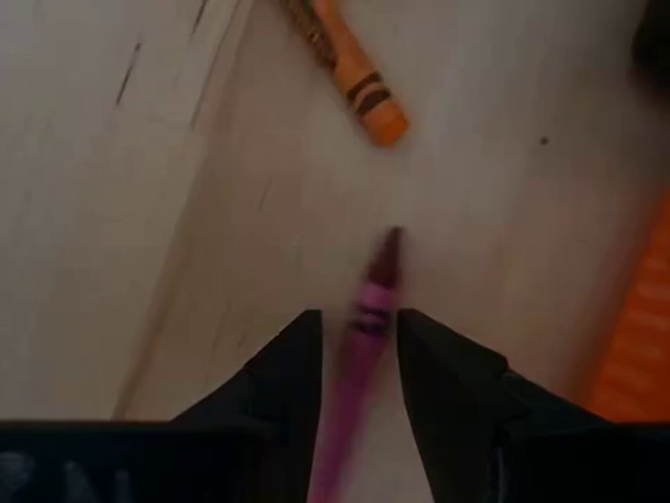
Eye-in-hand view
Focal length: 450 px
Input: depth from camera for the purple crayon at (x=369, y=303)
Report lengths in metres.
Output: ~0.111 m
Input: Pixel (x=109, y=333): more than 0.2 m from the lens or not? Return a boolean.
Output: false
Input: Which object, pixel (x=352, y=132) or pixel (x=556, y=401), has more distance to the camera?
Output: pixel (x=352, y=132)
